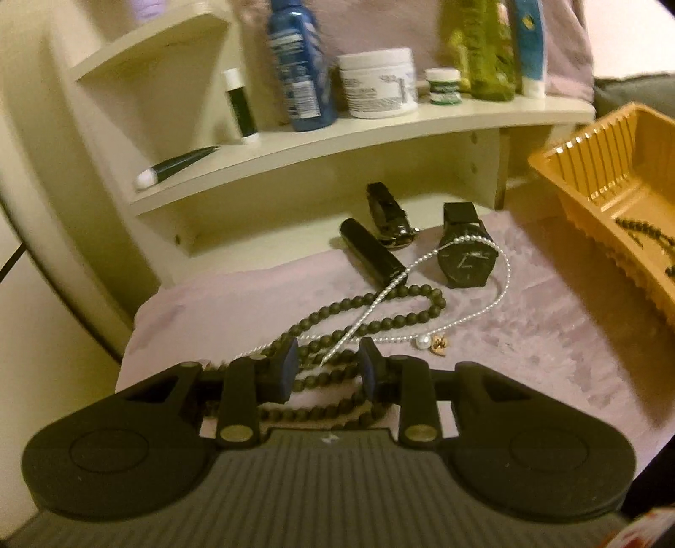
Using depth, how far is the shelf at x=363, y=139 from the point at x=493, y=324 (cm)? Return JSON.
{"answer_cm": 15.7}
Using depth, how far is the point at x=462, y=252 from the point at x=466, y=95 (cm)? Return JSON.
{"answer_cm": 17.6}
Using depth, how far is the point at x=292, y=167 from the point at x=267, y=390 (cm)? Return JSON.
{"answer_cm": 27.1}
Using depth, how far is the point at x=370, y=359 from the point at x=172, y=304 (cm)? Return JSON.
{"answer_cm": 20.8}
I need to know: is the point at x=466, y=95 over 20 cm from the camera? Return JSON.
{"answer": true}
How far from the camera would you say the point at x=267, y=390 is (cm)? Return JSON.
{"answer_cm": 8.5}
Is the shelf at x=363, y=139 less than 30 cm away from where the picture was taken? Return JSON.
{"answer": true}
